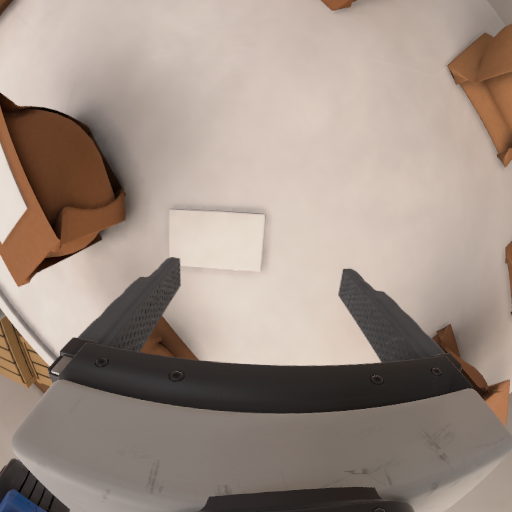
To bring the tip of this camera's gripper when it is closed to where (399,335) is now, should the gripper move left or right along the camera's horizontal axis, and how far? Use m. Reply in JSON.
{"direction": "right", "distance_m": 0.066}

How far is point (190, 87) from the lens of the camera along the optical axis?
11.71 inches

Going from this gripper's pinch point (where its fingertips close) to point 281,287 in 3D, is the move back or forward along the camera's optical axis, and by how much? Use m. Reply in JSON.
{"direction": "forward", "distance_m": 0.170}

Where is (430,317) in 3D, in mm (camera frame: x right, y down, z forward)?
(311, 110, 396)

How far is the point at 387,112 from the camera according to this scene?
0.996 feet

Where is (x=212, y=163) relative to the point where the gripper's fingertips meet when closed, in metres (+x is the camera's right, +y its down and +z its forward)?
(-0.061, -0.137, 0.121)

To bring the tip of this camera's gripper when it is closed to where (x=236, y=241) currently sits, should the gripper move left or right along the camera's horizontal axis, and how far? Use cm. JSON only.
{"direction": "left", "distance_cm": 3.0}

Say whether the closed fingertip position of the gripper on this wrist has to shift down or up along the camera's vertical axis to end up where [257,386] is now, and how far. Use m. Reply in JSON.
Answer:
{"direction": "down", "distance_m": 0.018}

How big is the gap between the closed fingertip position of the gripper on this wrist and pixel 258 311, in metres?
0.19

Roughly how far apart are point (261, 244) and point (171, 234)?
0.12 meters

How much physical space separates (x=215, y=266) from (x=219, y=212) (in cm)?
7.5

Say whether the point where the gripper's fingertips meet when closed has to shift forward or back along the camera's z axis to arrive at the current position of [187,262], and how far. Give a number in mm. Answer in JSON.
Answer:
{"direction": "forward", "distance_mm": 154}

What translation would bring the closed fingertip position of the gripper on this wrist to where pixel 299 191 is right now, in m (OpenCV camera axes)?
(0.053, -0.102, 0.131)

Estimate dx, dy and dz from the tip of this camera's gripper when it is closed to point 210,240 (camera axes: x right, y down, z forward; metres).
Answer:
(-0.065, -0.038, 0.145)

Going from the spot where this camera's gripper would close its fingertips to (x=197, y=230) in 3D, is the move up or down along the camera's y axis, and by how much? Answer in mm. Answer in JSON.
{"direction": "up", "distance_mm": 51}

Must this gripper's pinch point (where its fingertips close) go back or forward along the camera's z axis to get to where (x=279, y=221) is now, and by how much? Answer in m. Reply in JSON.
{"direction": "forward", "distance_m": 0.143}

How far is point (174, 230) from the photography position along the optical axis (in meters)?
0.35

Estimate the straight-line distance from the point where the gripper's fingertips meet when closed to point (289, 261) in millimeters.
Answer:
164

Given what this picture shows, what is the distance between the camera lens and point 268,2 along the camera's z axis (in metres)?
0.26

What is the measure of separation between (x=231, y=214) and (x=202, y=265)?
8.2cm
